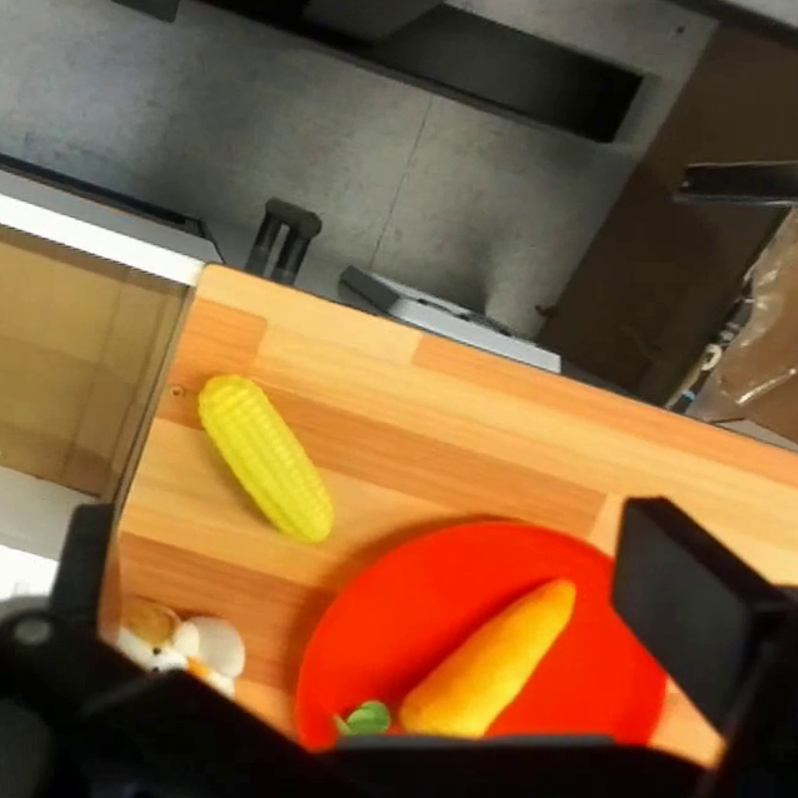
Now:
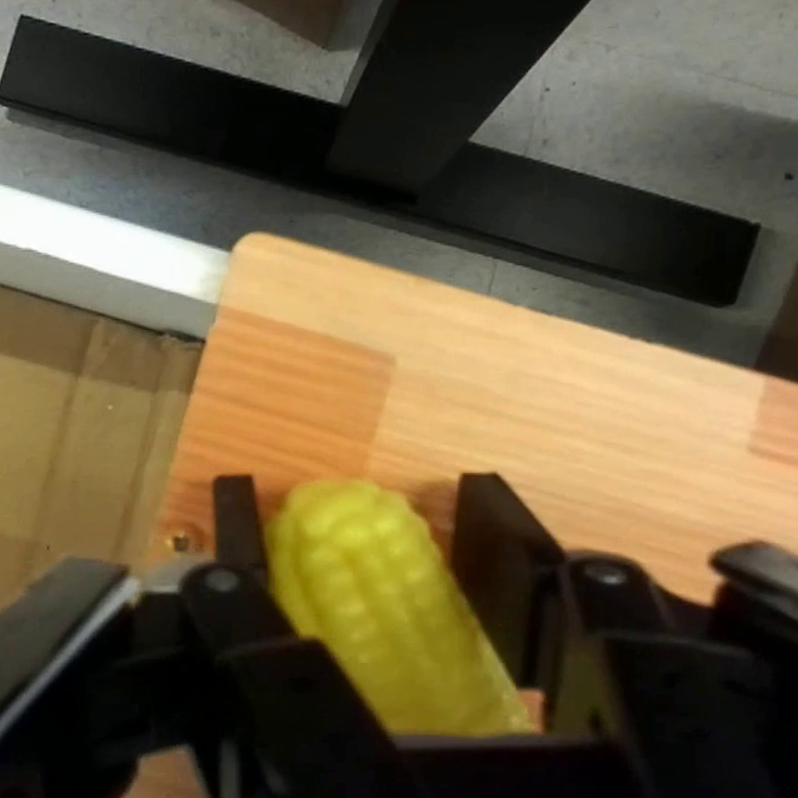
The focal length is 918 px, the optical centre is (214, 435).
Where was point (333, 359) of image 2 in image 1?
[242, 320]
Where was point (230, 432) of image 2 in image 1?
[198, 349]
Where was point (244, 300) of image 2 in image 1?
[206, 294]
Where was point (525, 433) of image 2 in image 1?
[320, 352]
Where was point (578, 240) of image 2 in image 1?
[491, 86]
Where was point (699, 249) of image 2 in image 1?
[586, 97]
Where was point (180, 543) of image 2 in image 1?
[176, 392]
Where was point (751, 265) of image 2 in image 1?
[628, 109]
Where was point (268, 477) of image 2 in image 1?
[211, 369]
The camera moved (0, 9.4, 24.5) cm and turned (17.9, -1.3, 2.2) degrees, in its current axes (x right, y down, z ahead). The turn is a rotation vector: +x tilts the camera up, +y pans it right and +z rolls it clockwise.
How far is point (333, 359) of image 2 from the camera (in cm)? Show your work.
Match in image 1: (242, 320)
Lens distortion: small
With the camera's turn undone = (242, 320) rotated by (-17.9, 1.3, -2.2) degrees = (265, 608)
Disparity in y = 608 - 359 = 249 px
Pixels from centre = 608 - 435 = 173 px
Depth = (focal length * move down - pixels from centre * move ahead) / disparity = (918 * 9.4 - 173 * 24.5) / 249 = (8629.2 - 4238.5) / 249 = 4390.7 / 249 = 17.6 cm
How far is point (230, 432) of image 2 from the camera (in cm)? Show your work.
Match in image 1: (198, 349)
Lens distortion: small
With the camera's turn undone = (198, 349) rotated by (-17.9, 1.3, -2.2) degrees = (221, 640)
Disparity in y = 640 - 432 = 208 px
Pixels from centre = 640 - 435 = 205 px
Depth = (focal length * move down - pixels from centre * move ahead) / disparity = (918 * 9.4 - 205 * 24.5) / 208 = (8629.2 - 5022.5) / 208 = 3606.7 / 208 = 17.3 cm
